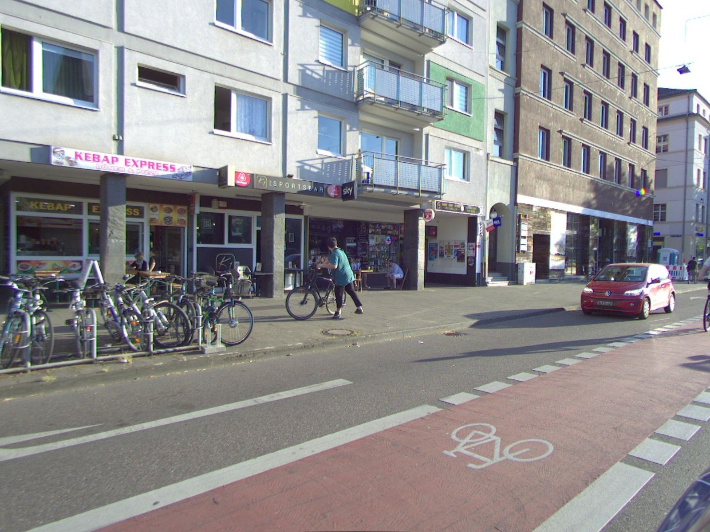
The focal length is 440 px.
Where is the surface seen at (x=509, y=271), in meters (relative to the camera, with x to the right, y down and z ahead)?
(7.65, 0.26, 21.74)

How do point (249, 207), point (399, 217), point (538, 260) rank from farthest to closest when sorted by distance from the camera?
point (538, 260)
point (399, 217)
point (249, 207)

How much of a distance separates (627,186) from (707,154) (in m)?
22.5

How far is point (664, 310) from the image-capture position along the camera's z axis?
13256 millimetres

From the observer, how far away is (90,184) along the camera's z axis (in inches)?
482

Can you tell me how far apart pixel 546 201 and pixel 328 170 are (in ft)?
47.2

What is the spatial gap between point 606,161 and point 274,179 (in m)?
24.9

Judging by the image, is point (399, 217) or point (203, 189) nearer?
point (203, 189)

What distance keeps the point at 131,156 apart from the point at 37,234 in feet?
24.0

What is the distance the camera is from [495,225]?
72.1ft

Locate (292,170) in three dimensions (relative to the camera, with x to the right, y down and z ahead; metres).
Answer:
(-1.90, -2.80, 13.36)

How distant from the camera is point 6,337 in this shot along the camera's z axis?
5.44 m

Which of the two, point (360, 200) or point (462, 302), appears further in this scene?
point (360, 200)

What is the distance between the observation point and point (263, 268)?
13706 millimetres

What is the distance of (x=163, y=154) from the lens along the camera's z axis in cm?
1099

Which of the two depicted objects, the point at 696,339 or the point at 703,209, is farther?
the point at 703,209

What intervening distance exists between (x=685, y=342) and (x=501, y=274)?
13882 millimetres

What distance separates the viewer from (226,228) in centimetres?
1477

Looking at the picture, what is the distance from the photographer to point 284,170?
13.2m

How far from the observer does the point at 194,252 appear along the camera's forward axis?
14.1 m

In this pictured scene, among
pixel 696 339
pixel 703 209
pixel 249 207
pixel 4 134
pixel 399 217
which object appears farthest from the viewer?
pixel 703 209

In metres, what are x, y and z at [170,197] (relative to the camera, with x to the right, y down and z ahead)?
(-5.71, -2.04, 13.63)

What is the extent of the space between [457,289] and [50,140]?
13.6 m
